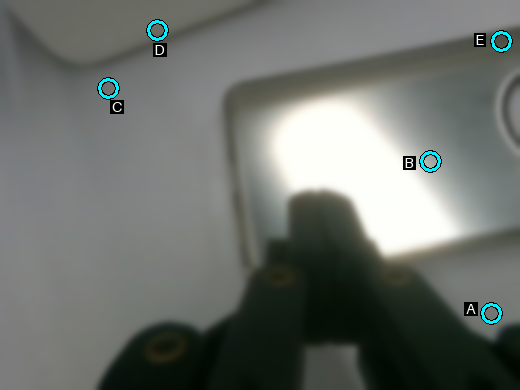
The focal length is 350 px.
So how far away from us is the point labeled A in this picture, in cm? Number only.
10.4
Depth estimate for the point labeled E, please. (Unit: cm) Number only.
14.0
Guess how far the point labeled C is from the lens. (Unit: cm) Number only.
16.0
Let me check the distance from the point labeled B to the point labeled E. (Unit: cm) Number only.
6.7
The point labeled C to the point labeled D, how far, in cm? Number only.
3.3
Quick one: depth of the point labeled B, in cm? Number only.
12.5
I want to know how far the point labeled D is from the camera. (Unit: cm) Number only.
15.3
